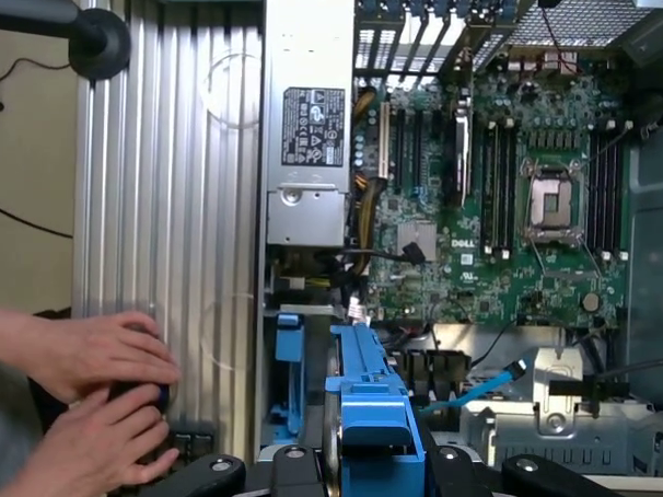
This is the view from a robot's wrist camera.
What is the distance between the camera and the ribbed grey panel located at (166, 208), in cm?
Approx. 52.7 cm
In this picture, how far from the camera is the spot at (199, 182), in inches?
Approx. 20.7 in
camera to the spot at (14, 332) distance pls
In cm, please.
Approx. 42.9 cm
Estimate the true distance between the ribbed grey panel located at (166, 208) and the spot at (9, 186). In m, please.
Approx. 1.231 m
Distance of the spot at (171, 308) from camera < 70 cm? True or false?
True
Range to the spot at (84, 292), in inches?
Approx. 20.7 in
